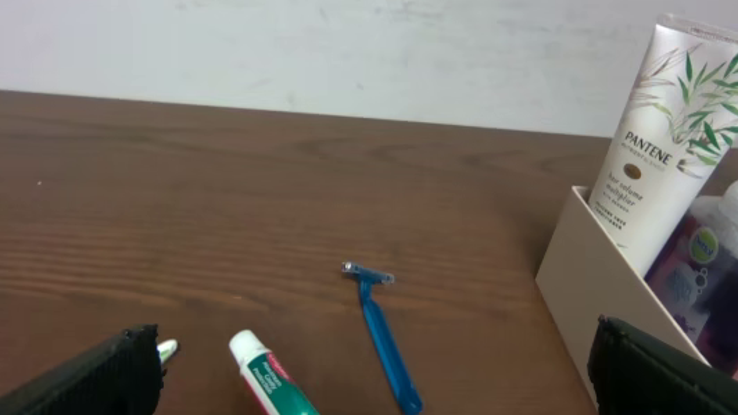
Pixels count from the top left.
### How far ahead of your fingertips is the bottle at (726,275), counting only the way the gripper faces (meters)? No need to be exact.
0.14 m

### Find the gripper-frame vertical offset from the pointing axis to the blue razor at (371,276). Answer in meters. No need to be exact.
0.15 m down

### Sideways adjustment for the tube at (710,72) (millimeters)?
180 mm right

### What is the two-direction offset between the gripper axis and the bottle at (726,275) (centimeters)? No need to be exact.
21 cm right / 9 cm down

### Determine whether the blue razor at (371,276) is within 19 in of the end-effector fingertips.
Yes

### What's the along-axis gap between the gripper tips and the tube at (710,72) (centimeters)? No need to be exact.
16 cm

